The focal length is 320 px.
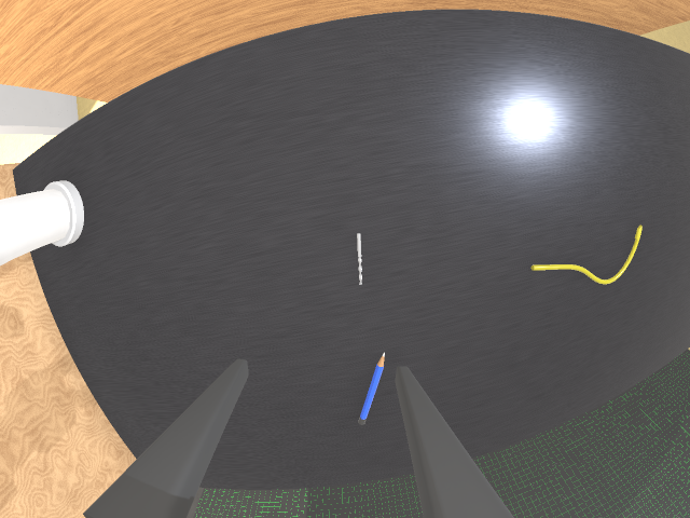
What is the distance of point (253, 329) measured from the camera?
36.5cm

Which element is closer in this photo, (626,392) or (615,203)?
(615,203)

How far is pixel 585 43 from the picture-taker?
0.27 metres

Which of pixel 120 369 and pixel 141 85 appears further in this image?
pixel 120 369

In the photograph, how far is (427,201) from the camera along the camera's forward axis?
32.6 centimetres

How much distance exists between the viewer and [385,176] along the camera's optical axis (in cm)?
31.9

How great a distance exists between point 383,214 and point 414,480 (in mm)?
636

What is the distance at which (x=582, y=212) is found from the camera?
0.33 meters

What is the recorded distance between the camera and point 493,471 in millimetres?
559

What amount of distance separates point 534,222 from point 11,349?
0.73 meters

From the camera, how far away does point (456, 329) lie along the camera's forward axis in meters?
0.37

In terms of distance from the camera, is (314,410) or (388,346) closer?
(388,346)

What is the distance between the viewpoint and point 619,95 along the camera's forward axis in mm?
284

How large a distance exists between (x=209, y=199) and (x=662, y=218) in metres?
0.67

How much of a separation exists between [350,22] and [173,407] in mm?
568

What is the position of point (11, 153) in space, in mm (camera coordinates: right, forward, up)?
(-1612, 851, 508)

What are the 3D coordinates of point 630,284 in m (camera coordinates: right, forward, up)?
(0.457, 0.361, -0.041)
